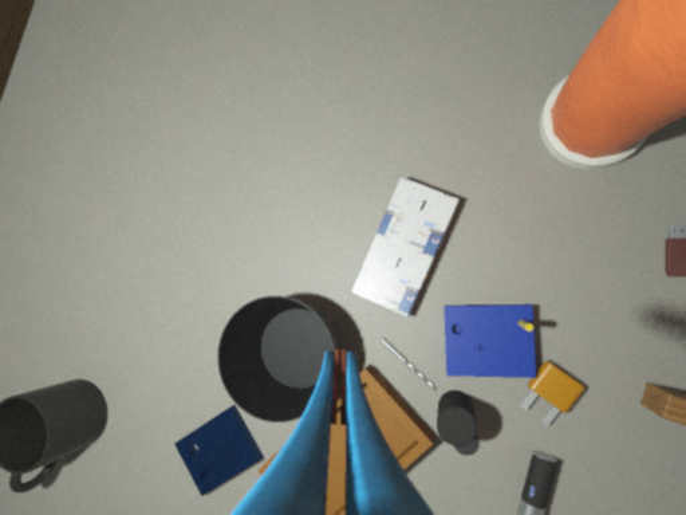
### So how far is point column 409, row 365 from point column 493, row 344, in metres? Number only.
0.083

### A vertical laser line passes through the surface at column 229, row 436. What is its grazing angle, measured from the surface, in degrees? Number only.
90

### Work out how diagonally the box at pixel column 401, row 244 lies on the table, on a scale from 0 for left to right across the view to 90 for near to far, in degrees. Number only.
66

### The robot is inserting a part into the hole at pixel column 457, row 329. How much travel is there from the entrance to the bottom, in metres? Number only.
0.010

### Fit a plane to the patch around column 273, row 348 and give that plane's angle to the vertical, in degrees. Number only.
90

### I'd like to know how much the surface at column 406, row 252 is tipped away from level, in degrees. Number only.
0

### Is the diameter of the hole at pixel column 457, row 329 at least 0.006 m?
yes

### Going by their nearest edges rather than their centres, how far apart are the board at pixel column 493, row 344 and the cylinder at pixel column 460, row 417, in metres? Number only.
0.017

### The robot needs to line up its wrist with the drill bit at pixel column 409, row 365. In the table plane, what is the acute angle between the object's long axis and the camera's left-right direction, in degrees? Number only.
42

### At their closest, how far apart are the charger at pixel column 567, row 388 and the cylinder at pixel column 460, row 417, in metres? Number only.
0.041

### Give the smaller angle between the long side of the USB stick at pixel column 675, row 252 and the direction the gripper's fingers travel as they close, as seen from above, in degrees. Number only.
89

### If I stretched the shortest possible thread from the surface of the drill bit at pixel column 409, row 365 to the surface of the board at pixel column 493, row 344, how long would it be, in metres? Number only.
0.018

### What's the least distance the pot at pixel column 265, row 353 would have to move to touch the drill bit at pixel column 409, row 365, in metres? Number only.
0.043

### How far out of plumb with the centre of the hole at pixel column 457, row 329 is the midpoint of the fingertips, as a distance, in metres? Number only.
0.046

